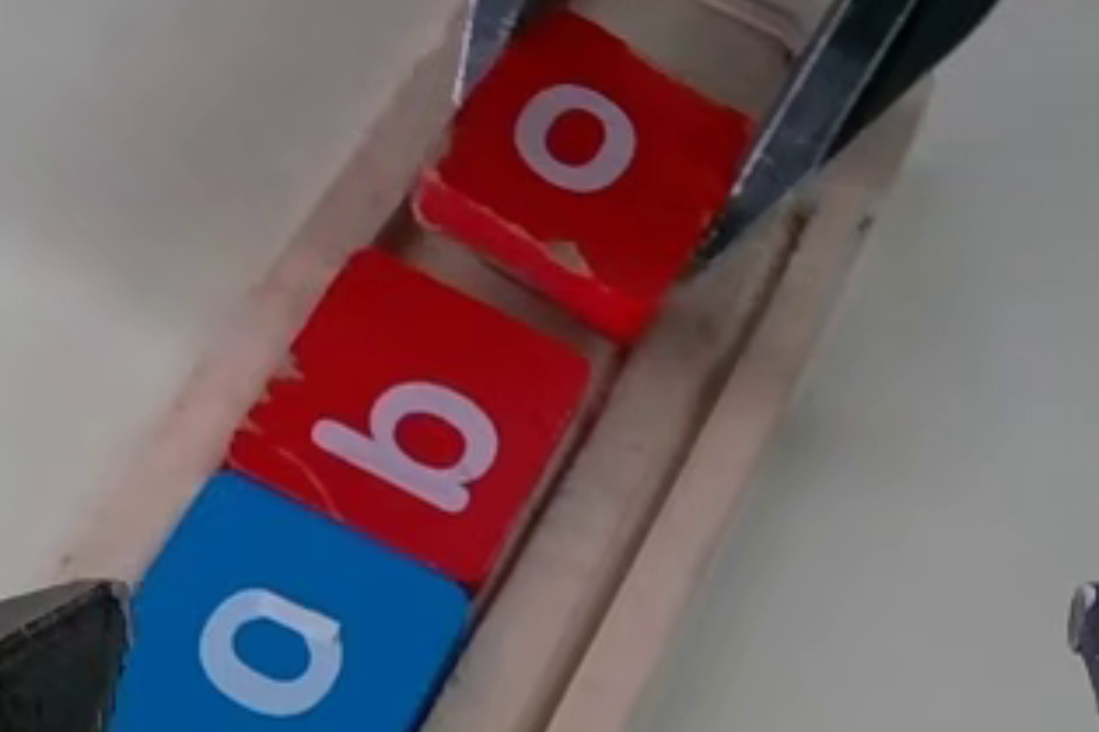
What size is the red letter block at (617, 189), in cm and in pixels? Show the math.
Actual size ≈ 3.1 cm
Opposite edges: (471, 100), (698, 239)
Size in pixels = √((698 - 471)² + (239 - 100)²) = 266 px
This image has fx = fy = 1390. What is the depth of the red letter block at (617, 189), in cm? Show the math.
Depth = focal length × actual size / size in pixels = 1390 × 3.1 / 266 = 16.2 cm
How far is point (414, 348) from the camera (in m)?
0.15
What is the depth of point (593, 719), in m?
0.14
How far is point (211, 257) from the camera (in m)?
0.16
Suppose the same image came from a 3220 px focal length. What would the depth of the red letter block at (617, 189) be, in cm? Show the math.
Depth = focal length × actual size / size in pixels = 3220 × 3.1 / 266 = 37.5 cm
